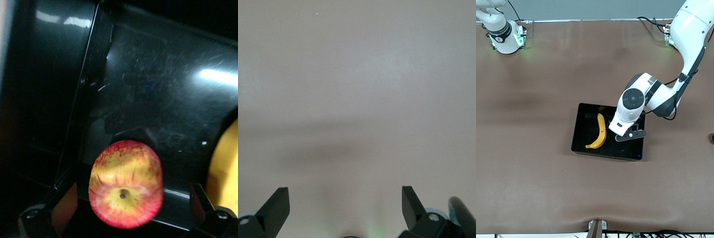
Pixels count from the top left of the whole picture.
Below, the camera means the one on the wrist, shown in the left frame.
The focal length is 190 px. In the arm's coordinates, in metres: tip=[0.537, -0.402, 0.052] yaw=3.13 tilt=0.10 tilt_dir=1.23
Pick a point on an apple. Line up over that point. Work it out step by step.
Apple: at (126, 191)
Where the gripper would land: (133, 193)
Gap right in the picture ≈ -0.005 m
Gap up in the picture ≈ 0.008 m
Picture right, in the arm's axes = (cos(yaw), sin(yaw)) = (cos(3.13), sin(3.13)) = (-1.000, 0.012)
Picture up, in the arm's axes = (-sin(yaw), cos(yaw)) = (-0.012, -1.000)
Move = gap right × picture right + gap up × picture up = -0.005 × (-1.000, 0.012) + 0.008 × (-0.012, -1.000) = (0.005, -0.008) m
Target = tip + move = (0.537, -0.402) + (0.005, -0.008) = (0.542, -0.410) m
Length of the move = √(0.005² + (-0.008)²) = 0.009 m
Lined up to begin with (within 0.02 m)? 0.009 < 0.02, so yes
